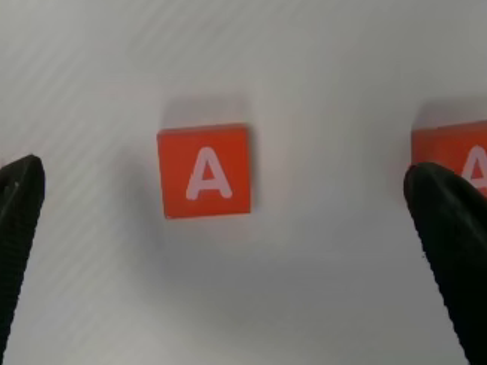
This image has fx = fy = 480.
Prompt: How far does the camera sit from the block @ column 204, row 172? I need it in centimetres.
Response: 16.0 cm

Prompt: Does the block @ column 204, row 172 measure less than 6.2 cm from side to side?
Response: yes

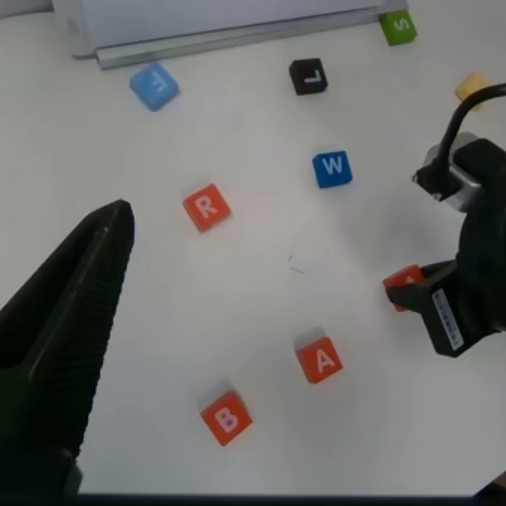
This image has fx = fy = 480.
Prompt: How far does the camera sit from the light blue block @ column 152, row 84? I need it in centimetres.
Response: 41.2 cm

Prompt: Does the light blue block @ column 152, row 84 measure less than 5.6 cm from side to side?
Response: yes

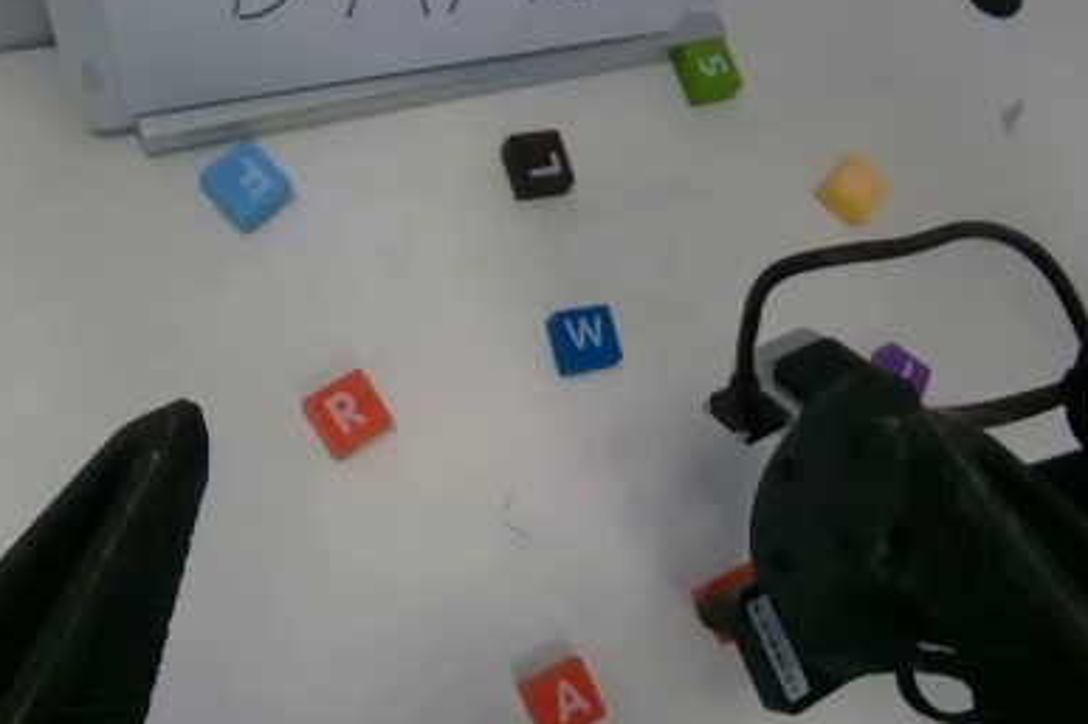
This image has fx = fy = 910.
Prompt: How far does the camera sit from the light blue block @ column 243, row 181? I need it in centimetres.
Response: 41.3 cm

